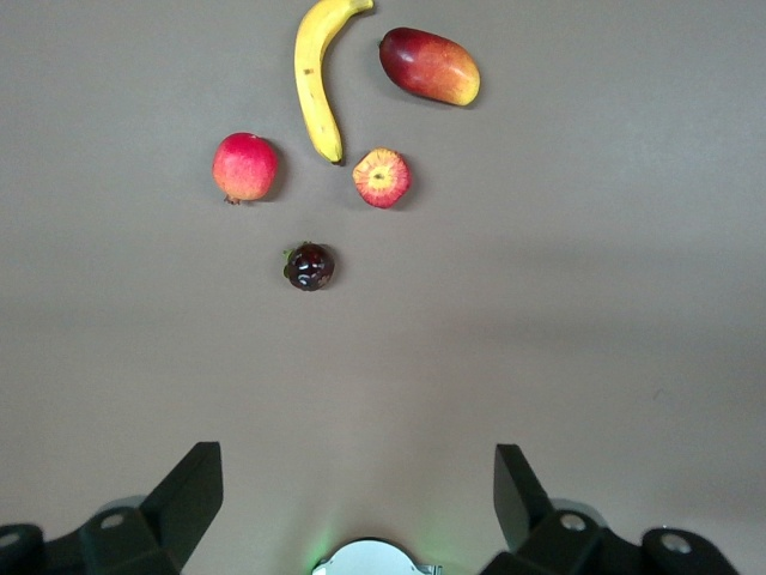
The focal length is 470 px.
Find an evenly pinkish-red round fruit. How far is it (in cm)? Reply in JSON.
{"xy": [244, 168], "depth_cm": 53.5}
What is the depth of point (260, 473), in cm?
70.6
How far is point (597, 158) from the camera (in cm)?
56.6
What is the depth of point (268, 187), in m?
0.570
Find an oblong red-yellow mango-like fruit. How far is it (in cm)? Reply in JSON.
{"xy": [431, 66], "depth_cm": 50.6}
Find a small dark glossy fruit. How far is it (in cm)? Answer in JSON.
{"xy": [309, 267], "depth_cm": 57.4}
